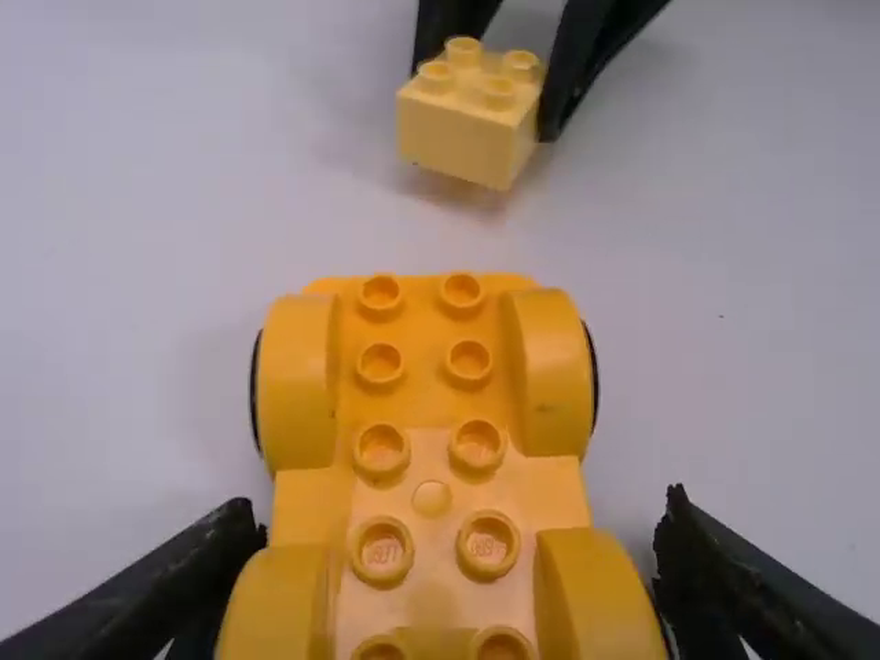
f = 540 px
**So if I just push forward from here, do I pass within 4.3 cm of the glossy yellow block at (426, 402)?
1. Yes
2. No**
1.

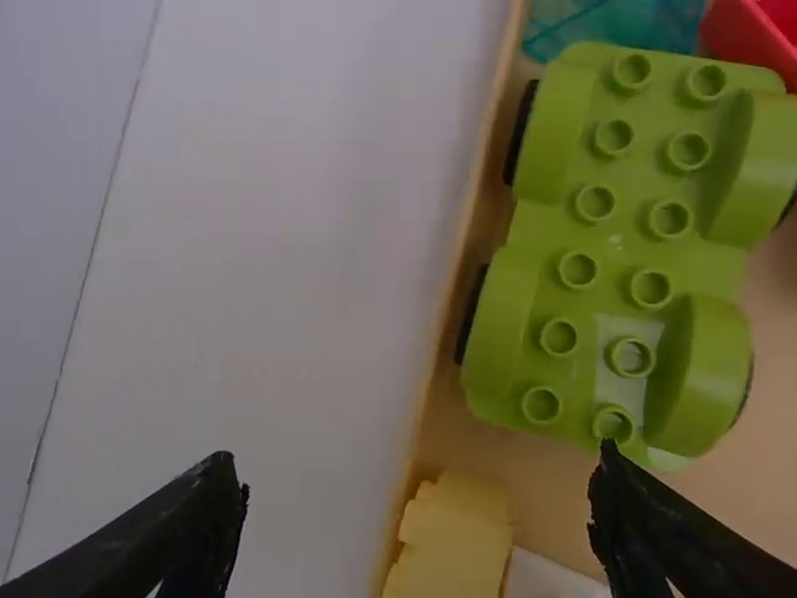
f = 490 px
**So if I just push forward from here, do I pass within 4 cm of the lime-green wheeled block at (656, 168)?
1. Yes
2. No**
2.

